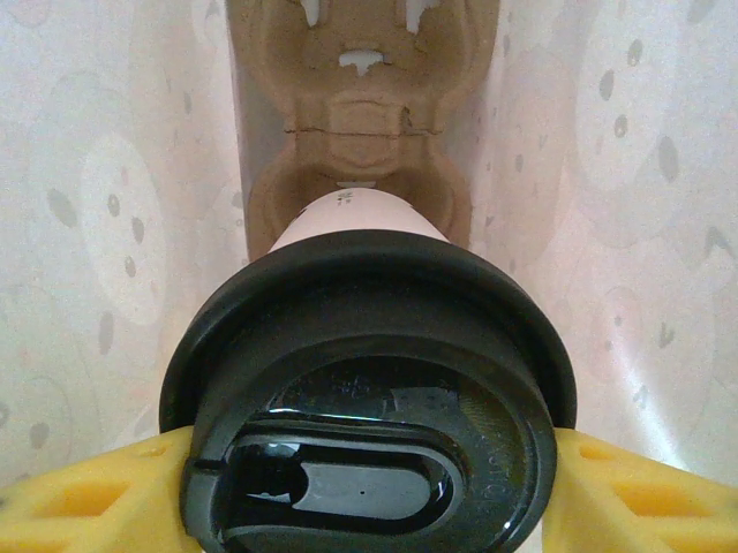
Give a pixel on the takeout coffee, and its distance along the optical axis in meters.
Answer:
(369, 347), 0.066 meters

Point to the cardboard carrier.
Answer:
(363,69)

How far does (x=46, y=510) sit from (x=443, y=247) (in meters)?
0.073

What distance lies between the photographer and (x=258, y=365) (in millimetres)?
68

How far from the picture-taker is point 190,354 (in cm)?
8.0

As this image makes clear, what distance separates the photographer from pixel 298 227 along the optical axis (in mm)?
115

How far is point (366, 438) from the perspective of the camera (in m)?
0.072

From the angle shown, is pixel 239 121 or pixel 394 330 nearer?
pixel 394 330

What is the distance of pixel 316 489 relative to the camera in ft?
0.249

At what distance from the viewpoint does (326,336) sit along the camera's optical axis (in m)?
0.066

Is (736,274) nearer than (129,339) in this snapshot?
Yes

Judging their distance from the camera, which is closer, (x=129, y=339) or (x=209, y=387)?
(x=209, y=387)

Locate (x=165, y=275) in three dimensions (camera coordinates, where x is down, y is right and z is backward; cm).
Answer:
(-0.1, -5.9, -13.1)

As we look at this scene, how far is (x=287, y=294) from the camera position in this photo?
3.06 inches

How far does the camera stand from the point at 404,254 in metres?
0.076

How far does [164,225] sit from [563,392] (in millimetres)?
112

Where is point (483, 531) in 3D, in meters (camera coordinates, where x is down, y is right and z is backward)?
(0.046, 0.021, -0.083)
